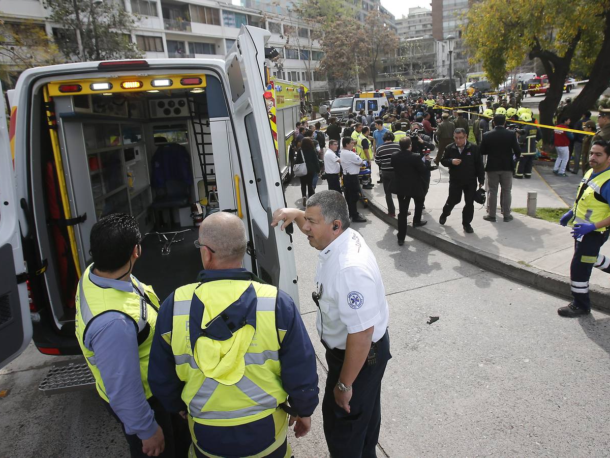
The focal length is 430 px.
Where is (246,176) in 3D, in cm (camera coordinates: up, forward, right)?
(44, 368, -49)

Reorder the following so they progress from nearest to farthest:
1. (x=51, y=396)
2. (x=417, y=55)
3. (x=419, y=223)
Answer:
(x=51, y=396)
(x=419, y=223)
(x=417, y=55)

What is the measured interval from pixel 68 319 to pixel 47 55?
15.7 meters

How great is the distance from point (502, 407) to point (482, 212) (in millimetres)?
5894

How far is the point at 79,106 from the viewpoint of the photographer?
15.5 feet

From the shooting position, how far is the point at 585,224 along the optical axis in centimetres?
436

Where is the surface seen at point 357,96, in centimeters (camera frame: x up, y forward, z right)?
(766, 2520, 306)

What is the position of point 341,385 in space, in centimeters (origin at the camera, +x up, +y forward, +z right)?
(-85, 237, 20)

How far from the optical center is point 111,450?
3.23 meters

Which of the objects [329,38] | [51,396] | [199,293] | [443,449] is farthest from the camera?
[329,38]

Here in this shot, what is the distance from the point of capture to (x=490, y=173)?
7661 millimetres

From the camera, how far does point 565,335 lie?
4.27 metres

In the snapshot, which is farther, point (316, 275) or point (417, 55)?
point (417, 55)

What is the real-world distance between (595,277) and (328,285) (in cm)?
438

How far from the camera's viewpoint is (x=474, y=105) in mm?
24934

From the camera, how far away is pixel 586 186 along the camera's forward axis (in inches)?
179

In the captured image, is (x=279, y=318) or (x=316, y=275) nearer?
(x=279, y=318)

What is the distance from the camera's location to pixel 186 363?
2013 mm

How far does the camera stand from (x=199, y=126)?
8.04m

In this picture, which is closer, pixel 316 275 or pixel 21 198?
pixel 316 275

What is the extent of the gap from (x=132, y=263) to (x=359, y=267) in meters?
1.24

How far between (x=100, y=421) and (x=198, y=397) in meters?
2.09

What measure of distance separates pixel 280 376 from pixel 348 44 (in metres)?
55.6
